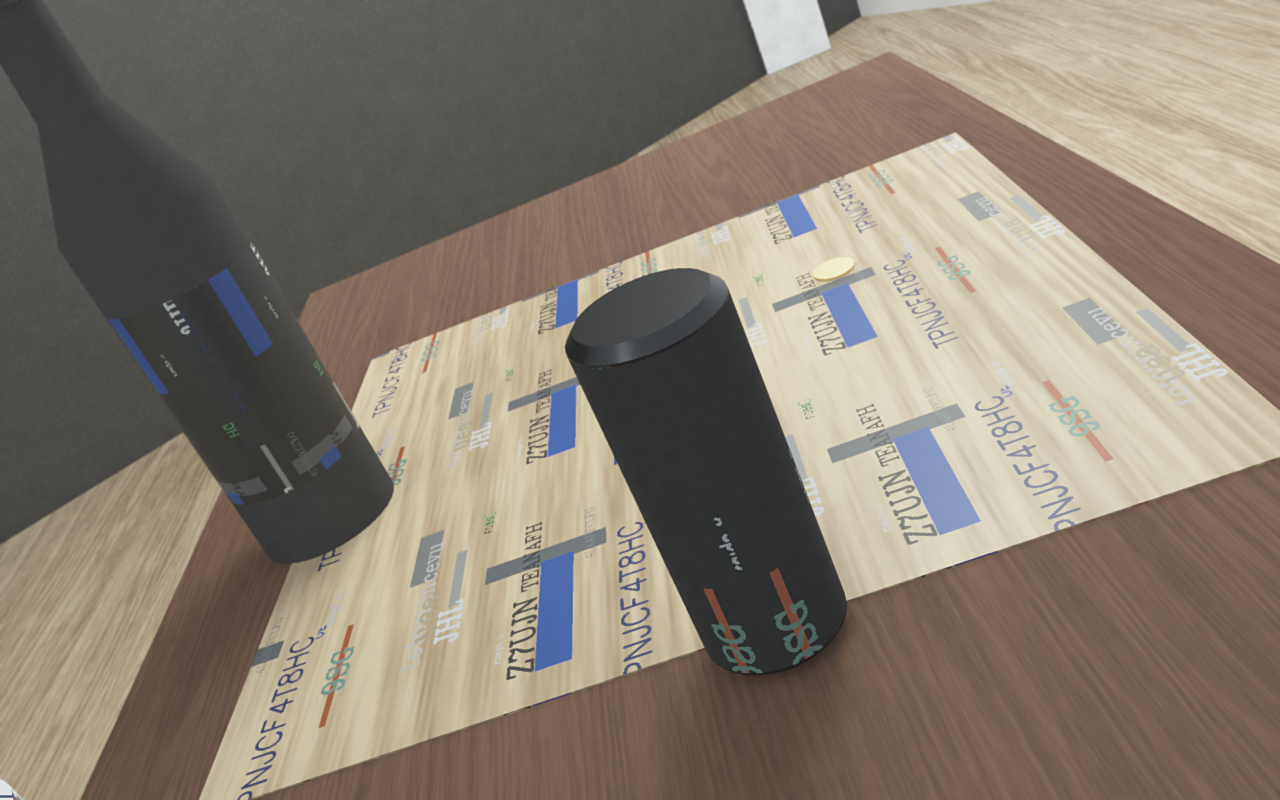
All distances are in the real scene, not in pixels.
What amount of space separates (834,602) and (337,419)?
0.30 m

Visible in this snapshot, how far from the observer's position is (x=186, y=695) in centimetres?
50.7

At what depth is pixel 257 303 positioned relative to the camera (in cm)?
52.9

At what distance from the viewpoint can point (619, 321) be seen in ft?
1.09

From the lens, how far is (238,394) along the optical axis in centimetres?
52.8

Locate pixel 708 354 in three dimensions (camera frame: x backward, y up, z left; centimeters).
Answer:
(-32.0, 1.3, -2.0)

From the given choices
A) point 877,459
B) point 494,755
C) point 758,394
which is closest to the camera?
point 758,394

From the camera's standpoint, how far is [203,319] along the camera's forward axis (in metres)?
0.51

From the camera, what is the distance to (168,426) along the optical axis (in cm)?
268.6

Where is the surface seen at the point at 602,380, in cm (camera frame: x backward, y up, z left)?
(-32.3, 0.6, 1.1)

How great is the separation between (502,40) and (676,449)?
284.0 centimetres

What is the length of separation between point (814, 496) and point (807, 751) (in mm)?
131

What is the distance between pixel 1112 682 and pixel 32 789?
68.25 inches

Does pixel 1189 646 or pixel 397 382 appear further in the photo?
pixel 397 382

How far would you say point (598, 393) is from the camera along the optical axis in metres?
0.33

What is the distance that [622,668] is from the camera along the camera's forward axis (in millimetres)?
408

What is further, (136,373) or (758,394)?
(136,373)
